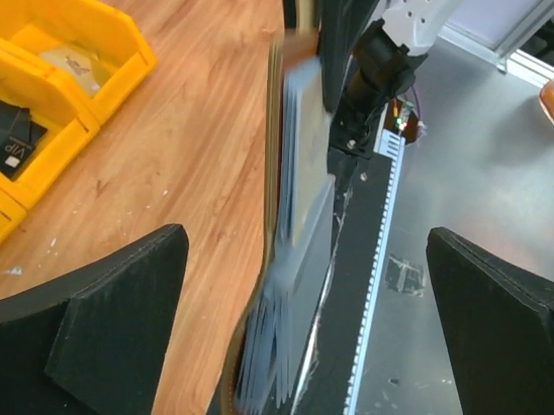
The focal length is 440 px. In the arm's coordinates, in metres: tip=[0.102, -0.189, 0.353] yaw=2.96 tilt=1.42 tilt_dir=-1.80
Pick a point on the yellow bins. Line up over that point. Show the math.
Yellow bins: pixel (121, 72)
Going straight down, the gripper lands at: (302, 231)
Offset right in the picture ≈ -0.140 m
Offset up in the picture ≈ 0.304 m
Picture right, in the arm's axes = (cos(yaw), sin(yaw)) = (cos(2.96), sin(2.96)) = (-0.984, 0.181)
Picture up, in the arm's axes = (-sin(yaw), cos(yaw)) = (-0.181, -0.984)
Move = offset right × picture right + offset up × picture up = -0.140 × (-0.984, 0.181) + 0.304 × (-0.181, -0.984) = (0.083, -0.324) m
Goal = tip + move = (0.102, -0.189) + (0.083, -0.324) = (0.185, -0.513) m
Length of the move = √(0.083² + (-0.324)²) = 0.334 m
Lined up before the move (within 0.02 m)? 0.334 ≥ 0.02, so no
